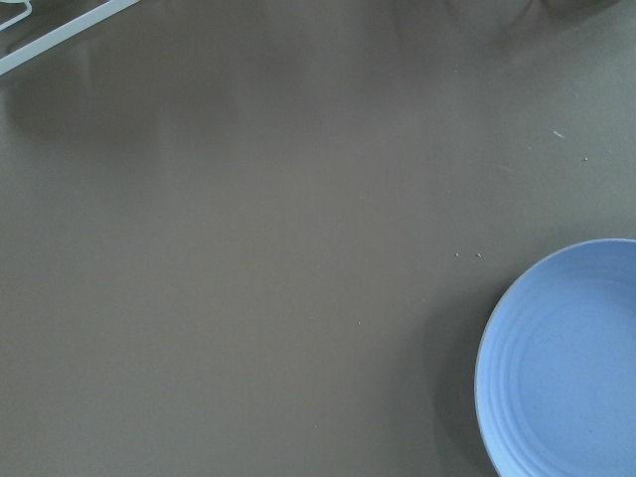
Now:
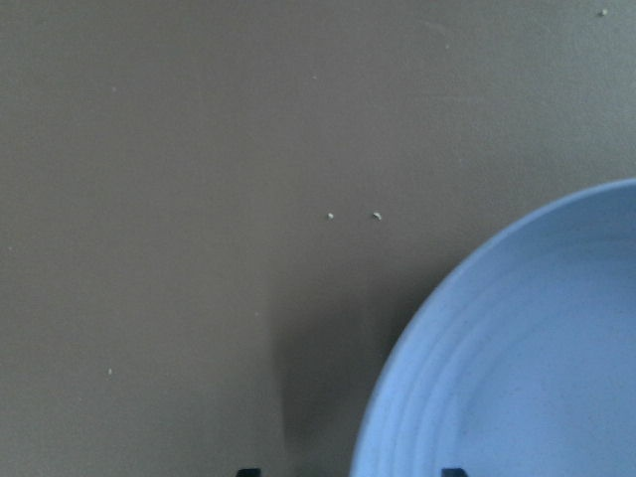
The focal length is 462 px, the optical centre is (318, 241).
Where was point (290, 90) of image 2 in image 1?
[437, 197]
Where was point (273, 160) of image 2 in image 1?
[430, 229]
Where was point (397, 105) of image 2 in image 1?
[486, 204]
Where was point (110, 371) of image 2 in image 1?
[358, 323]
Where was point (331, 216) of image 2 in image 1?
[456, 255]
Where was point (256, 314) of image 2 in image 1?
[423, 300]
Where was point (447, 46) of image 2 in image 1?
[509, 176]
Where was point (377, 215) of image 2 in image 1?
[478, 254]
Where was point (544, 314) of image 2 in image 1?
[560, 303]
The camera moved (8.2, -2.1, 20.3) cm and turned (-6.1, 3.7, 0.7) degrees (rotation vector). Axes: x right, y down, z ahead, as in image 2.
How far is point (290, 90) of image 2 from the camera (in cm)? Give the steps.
Same point in image 1: (437, 197)
Lens distortion: small
Corrected for the turn = (437, 197) rotated by (6.1, -3.7, -0.7) degrees = (406, 146)
Shift in x = 406 - 290 = 116 px
Pixels from centre = 406 - 318 = 88 px
Depth = (focal length · move right - pixels from centre · move ahead) / shift = (462 · 8.2 - 88 · 20.3) / 116 = (3788.4 - 1786.4) / 116 = 2002 / 116 = 17.3 cm
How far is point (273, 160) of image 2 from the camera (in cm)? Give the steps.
Same point in image 1: (430, 229)
Lens distortion: small
Corrected for the turn = (430, 229) rotated by (6.1, -3.7, -0.7) degrees = (399, 179)
Shift in x = 399 - 273 = 126 px
Pixels from centre = 399 - 318 = 81 px
Depth = (focal length · move right - pixels from centre · move ahead) / shift = (462 · 8.2 - 81 · 20.3) / 126 = (3788.4 - 1644.3) / 126 = 2144.1 / 126 = 17.0 cm
